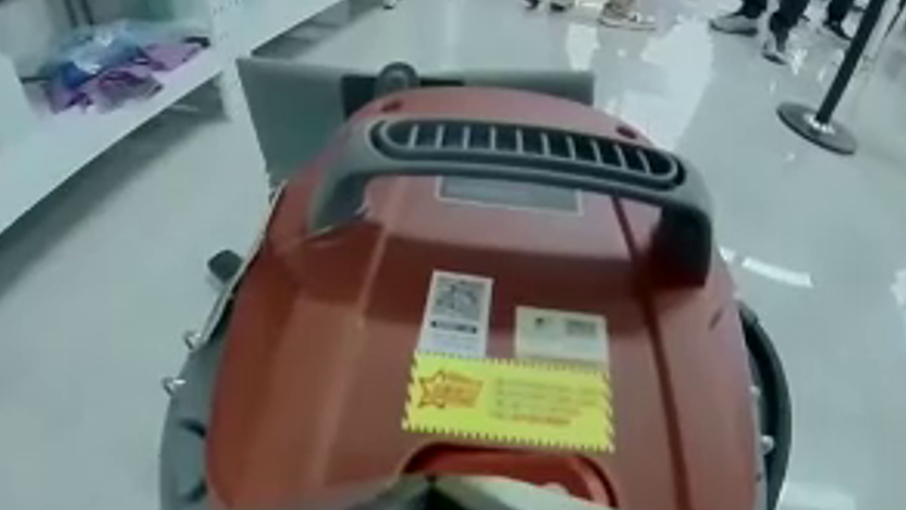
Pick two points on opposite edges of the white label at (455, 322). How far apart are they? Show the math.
Physical span ≈ 2.7 cm
Opposite edges: (451, 355), (462, 272)
Span in the image = √((462 − 451)² + (355 − 272)²) = 84 px
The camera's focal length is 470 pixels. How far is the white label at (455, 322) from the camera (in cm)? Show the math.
Depth = focal length × physical span ÷ span in the image = 470 × 2.7 ÷ 84 = 15.1 cm
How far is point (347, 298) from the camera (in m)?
0.149
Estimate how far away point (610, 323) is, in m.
0.146
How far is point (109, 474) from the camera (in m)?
0.462
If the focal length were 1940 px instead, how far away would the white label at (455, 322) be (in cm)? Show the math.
Depth = focal length × physical span ÷ span in the image = 1940 × 2.7 ÷ 84 = 62.4 cm
